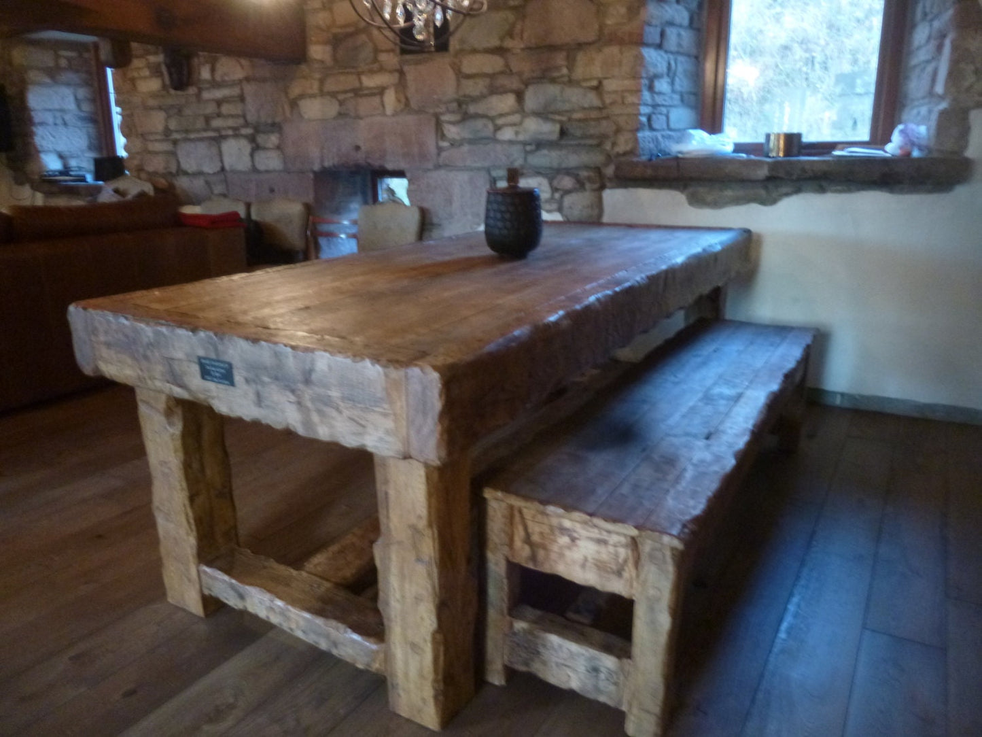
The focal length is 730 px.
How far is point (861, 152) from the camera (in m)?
2.929
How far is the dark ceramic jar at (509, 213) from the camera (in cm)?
205.1
